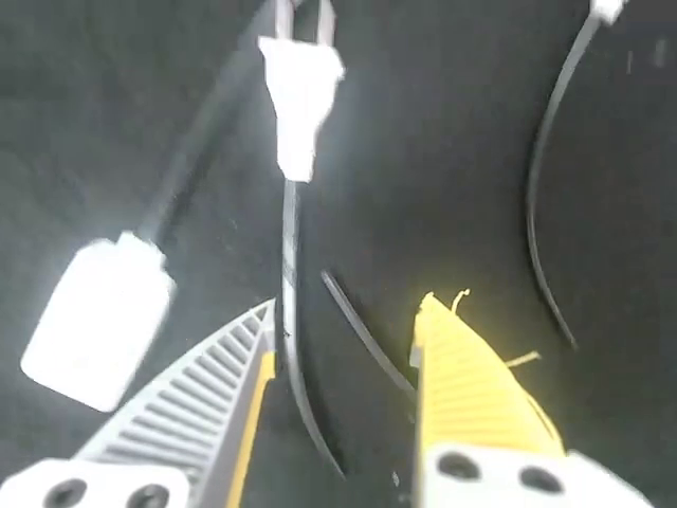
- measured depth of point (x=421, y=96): 6.4 in
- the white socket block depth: 6.4 in
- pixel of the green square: not in view
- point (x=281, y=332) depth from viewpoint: 7.2 in
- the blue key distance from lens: no blue key visible
